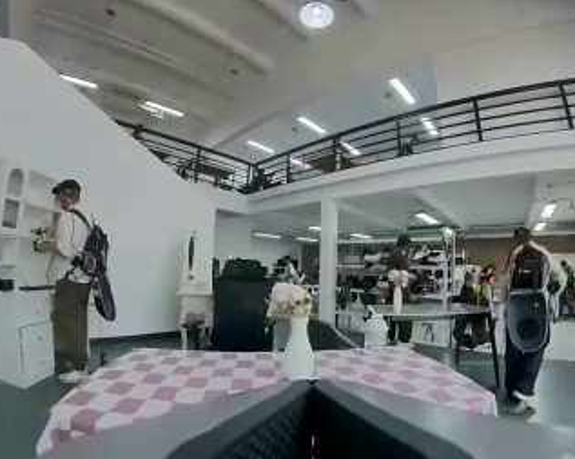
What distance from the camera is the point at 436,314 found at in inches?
79.12

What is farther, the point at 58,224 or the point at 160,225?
the point at 160,225

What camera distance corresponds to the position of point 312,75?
5.330 m

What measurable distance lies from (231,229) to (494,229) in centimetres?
629.6

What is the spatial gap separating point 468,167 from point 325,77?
3.403 meters

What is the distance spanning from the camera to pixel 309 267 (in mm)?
6332

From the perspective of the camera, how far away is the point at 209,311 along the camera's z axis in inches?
120.19

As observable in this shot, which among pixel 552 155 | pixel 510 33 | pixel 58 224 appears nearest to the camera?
pixel 58 224

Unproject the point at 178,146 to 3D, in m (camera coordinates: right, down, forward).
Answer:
(-2.283, -1.757, 5.515)

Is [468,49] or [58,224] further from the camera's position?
[468,49]

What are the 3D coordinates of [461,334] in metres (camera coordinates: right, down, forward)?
(2.314, 1.392, 3.054)

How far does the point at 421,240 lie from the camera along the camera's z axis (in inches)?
155.07

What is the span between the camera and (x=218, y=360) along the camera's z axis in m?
0.950

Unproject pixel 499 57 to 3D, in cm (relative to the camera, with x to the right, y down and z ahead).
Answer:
(322.5, -279.0, 319.1)

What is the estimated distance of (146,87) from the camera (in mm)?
5591

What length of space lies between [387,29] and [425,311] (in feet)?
16.459

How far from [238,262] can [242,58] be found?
5393mm

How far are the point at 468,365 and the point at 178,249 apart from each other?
3.934 m

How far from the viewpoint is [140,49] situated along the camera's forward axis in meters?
5.009

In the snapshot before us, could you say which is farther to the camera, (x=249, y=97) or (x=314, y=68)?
(x=249, y=97)

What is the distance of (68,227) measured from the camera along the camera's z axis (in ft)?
6.372

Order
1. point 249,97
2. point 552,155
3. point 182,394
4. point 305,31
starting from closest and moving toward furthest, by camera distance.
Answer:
point 182,394, point 552,155, point 305,31, point 249,97

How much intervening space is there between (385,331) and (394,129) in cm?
417.5
